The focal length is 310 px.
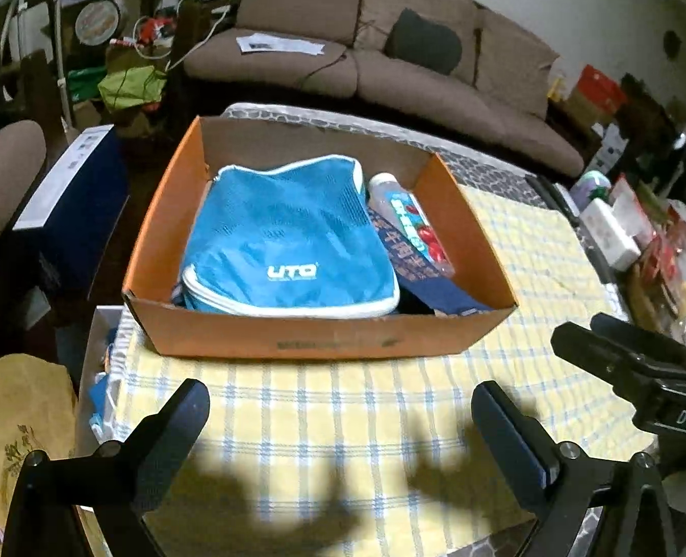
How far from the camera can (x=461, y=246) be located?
316 millimetres

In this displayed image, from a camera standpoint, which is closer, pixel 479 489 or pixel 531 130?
pixel 479 489

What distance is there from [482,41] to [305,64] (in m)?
1.049

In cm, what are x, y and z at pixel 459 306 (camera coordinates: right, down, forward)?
(9.4, 2.2, 24.0)

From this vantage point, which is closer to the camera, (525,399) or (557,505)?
(557,505)

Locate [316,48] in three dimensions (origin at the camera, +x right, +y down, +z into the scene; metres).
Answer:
(-0.095, -0.859, 0.937)

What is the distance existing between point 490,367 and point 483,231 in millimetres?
145

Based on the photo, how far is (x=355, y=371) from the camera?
0.266 meters

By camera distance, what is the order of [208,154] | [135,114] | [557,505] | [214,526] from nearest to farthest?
[557,505]
[214,526]
[208,154]
[135,114]

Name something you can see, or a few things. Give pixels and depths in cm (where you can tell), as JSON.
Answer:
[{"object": "blue zip pouch", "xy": [286, 248], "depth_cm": 26.4}, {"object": "yellow paper bag", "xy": [21, 422]}, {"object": "yellow checked cloth", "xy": [343, 422], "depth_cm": 23.6}, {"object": "orange cardboard box", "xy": [322, 337], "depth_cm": 21.3}]

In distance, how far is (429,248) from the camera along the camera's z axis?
1.047 feet

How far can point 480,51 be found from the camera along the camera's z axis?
120.4 centimetres

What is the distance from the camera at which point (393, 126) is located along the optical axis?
61.5 centimetres

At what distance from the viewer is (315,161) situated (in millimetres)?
349

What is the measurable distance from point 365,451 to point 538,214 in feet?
1.933

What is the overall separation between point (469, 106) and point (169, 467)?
132.6cm

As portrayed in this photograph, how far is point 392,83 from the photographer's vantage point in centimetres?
94.5

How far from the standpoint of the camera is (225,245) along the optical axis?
9.28 inches
